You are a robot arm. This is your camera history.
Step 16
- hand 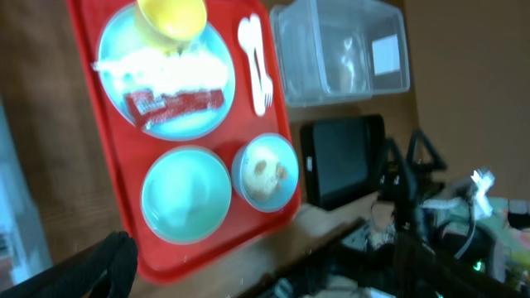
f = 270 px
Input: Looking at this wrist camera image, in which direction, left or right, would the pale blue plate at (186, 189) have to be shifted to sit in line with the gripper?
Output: Right
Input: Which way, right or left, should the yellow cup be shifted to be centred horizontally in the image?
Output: Right
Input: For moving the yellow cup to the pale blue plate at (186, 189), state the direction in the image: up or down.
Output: Down
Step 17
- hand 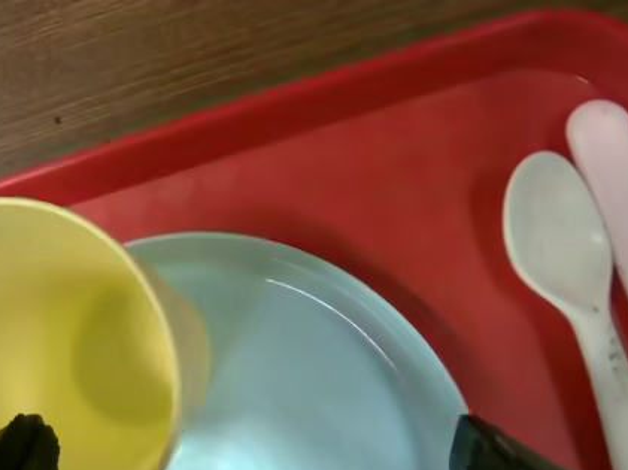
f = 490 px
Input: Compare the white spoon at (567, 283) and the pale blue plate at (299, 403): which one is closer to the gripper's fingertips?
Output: The pale blue plate
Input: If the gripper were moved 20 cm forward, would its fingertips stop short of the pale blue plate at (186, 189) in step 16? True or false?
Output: True
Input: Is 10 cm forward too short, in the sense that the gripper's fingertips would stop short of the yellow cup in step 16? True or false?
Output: True
